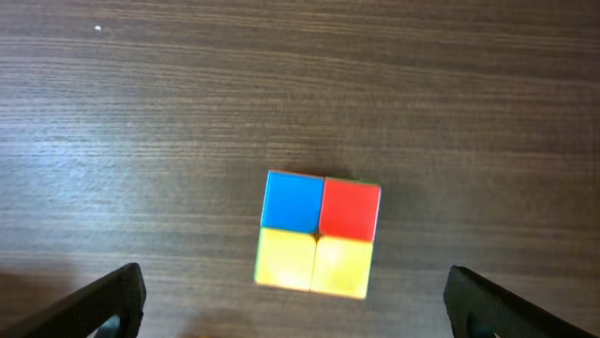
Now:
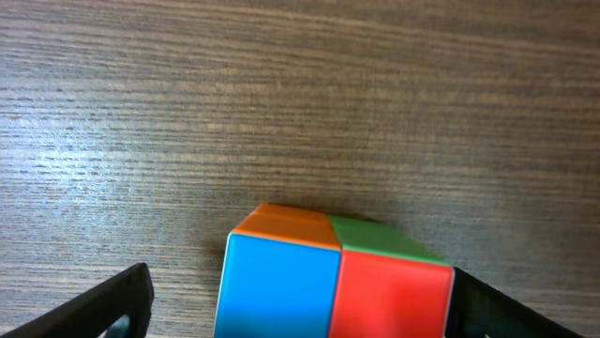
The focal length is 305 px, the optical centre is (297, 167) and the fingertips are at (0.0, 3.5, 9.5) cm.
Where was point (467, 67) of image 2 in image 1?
[405, 86]
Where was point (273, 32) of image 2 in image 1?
[285, 66]
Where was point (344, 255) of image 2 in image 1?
[326, 181]
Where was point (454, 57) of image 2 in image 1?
[397, 80]
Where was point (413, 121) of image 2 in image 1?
[374, 120]
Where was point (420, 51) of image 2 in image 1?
[376, 76]
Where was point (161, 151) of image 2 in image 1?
[216, 141]
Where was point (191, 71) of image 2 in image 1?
[235, 91]
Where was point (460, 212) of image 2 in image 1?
[405, 176]
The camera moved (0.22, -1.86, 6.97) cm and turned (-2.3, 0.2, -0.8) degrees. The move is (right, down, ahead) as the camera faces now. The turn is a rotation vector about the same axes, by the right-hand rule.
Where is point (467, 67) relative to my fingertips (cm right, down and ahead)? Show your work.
Same point in image 1: (405, 86)
Lens distortion: small
Without the rotation = (405, 86) rotated by (2.3, -0.2, 0.8) degrees = (406, 74)
Parallax in x = 406 - 467 = -61 px
Pixels from centre = 406 - 297 = 109 px
Depth = (focal length * move right - pixels from centre * move ahead) / parallax = (305 * 0.22 - 109 * 6.97) / (-61) = (67.1 - 759.73) / (-61) = -692.63 / (-61) = 11.4 cm
Right of the camera = (x - centre x) * depth / focal length = (467 - 297) * 11.4 / 305 = 6.4 cm
Down from the camera = (y - centre y) * depth / focal length = (67 - 167) * 11.4 / 305 = -3.7 cm
From the fingertips = (right, down, depth) - fingertips = (6.4, -3.7, 11.4) - (0.0, 3.5, 9.5) = (6.4, -7.2, 1.9) cm
Between the fingers? no
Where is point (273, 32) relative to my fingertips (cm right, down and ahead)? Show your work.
Same point in image 1: (285, 66)
Lens distortion: small
Without the rotation = (285, 66) rotated by (2.3, -0.2, 0.8) degrees = (285, 52)
Parallax in y = 52 - 32 = 20 px
Pixels from centre = 52 - 167 = -115 px
Depth = (focal length * move down - pixels from centre * move ahead) / parallax = (305 * (-1.86) - (-115) * 6.97) / 20 = (-567.3 - (-801.55)) / 20 = 234.25 / 20 = 11.7 cm
Right of the camera = (x - centre x) * depth / focal length = (273 - 297) * 11.7 / 305 = -0.9 cm
Down from the camera = (y - centre y) * depth / focal length = (32 - 167) * 11.7 / 305 = -5.2 cm
From the fingertips = (right, down, depth) - fingertips = (-0.9, -5.2, 11.7) - (0.0, 3.5, 9.5) = (-0.9, -8.7, 2.2) cm
Between the fingers? no
